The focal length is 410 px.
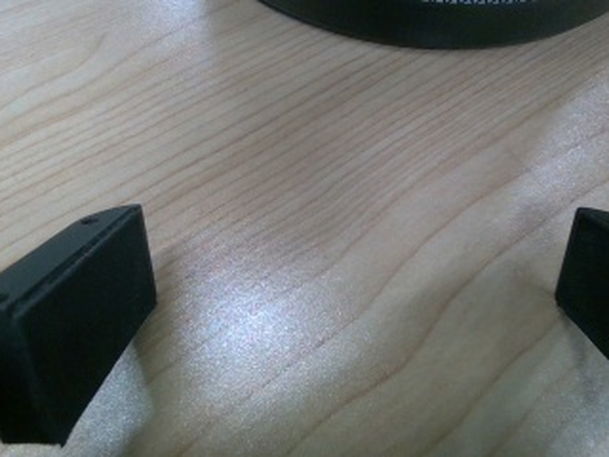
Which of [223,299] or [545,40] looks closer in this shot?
[223,299]

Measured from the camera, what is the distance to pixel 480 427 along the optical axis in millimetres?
93

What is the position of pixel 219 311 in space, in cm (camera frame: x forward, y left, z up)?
(10.8, 2.2, -2.1)

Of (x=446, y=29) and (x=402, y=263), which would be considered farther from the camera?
(x=446, y=29)

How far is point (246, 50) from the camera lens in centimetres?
14.4

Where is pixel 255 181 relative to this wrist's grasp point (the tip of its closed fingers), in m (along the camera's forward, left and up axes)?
(0.012, 0.031, 0.016)

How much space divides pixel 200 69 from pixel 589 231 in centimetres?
12.4

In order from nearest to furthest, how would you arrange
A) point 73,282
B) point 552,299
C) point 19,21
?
point 73,282, point 552,299, point 19,21

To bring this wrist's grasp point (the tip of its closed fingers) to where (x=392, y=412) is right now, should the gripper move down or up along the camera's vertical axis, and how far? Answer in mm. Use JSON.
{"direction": "down", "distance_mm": 41}

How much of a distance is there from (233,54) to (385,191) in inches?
2.90

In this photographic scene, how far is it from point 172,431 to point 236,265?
4.2cm

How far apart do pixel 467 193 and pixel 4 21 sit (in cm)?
17.4

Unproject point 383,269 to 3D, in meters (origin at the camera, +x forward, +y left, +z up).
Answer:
(0.109, -0.021, -0.011)

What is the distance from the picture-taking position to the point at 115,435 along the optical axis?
98 millimetres

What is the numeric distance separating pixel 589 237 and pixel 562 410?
0.149 ft

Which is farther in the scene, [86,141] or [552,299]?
[86,141]

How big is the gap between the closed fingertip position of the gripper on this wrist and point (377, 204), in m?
0.011

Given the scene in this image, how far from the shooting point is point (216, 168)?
0.126 m

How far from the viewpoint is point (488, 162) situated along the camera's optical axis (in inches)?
4.68

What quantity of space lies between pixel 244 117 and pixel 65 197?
5.8 cm

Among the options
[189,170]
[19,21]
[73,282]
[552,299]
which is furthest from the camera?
[19,21]

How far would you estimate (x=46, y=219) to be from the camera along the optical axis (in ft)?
0.405

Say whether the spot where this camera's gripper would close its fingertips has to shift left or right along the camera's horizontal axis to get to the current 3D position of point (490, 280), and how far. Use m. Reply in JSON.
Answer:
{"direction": "right", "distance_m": 0.032}

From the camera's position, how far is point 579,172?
0.381 ft

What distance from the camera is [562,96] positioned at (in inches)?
5.00

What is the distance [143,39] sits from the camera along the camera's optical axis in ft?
0.491

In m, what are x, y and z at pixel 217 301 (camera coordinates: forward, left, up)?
(0.109, 0.022, -0.019)
